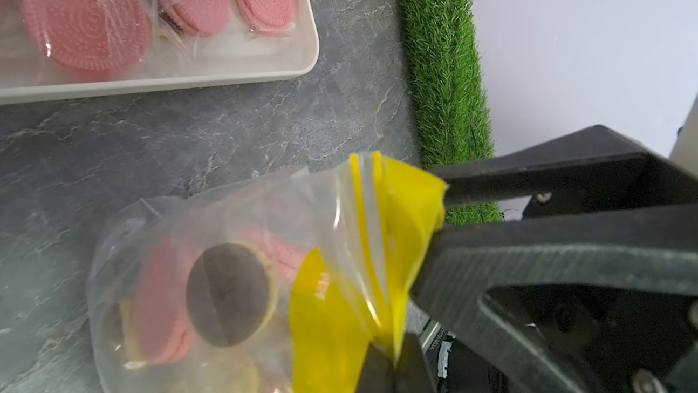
fingertips to the white tray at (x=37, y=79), full move in tool frame pls
A rough figure will do.
Answer:
The white tray is 14 centimetres to the left, 5 centimetres up and 8 centimetres forward.
